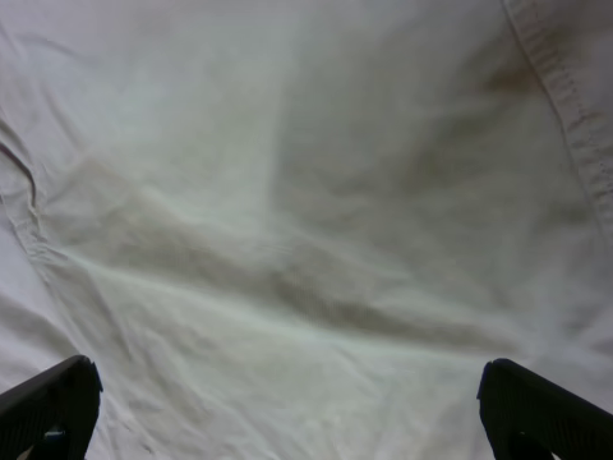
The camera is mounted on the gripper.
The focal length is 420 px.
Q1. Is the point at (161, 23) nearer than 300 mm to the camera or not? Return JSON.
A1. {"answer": true}

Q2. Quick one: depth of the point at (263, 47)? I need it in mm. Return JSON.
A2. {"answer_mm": 158}

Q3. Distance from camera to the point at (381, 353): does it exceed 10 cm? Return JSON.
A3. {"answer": true}

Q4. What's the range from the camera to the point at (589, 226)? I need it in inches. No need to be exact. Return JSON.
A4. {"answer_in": 6}

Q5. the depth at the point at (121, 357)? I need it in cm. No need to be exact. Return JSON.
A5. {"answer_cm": 30}

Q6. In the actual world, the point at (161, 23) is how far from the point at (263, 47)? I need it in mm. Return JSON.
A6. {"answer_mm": 45}

